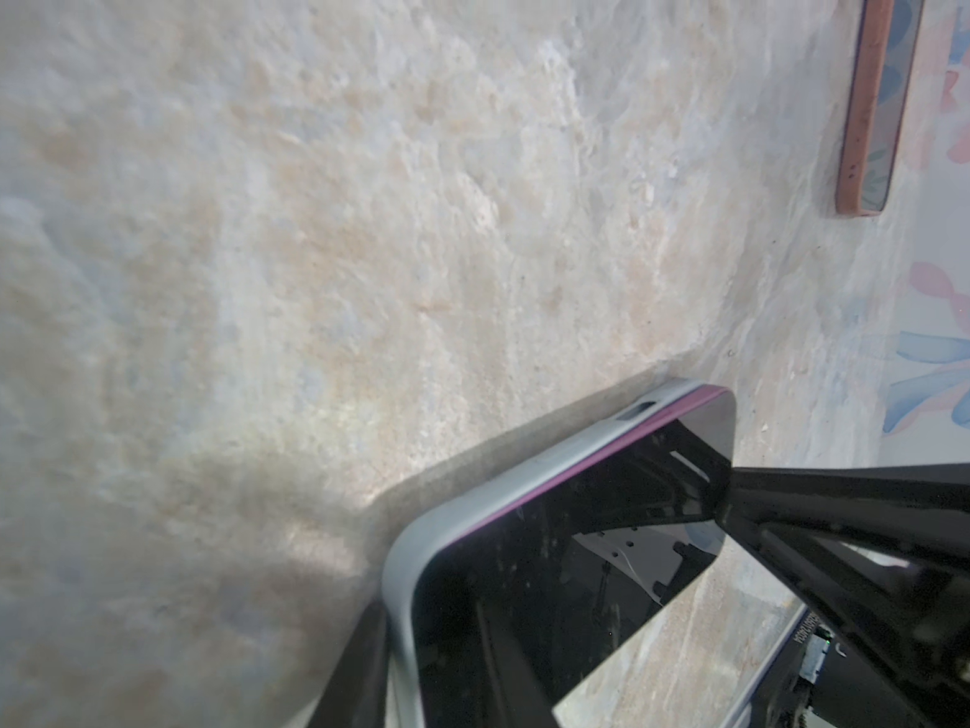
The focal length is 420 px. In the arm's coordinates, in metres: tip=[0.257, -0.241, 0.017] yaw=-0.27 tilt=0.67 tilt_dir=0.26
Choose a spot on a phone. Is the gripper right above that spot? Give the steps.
Phone: at (573, 545)
Going straight down, the gripper lands at: (428, 624)
Error right in the picture: about 0.046 m
Error up in the picture: about 0.006 m
Picture right, in the arm's axes = (cos(yaw), sin(yaw)) = (cos(-0.27), sin(-0.27)) = (0.964, -0.267)
Picture up, in the arm's axes = (-sin(yaw), cos(yaw)) = (0.267, 0.964)
Move = error right * picture right + error up * picture up = 0.046 * (0.964, -0.267) + 0.006 * (0.267, 0.964) = (0.046, -0.006) m
Goal = tip + move = (0.257, -0.241) + (0.046, -0.006) = (0.303, -0.247) m
Length of the move = sqrt(0.046^2 + (-0.006)^2) = 0.046 m
Lined up (within 0.02 m)? 0.046 >= 0.02, so no
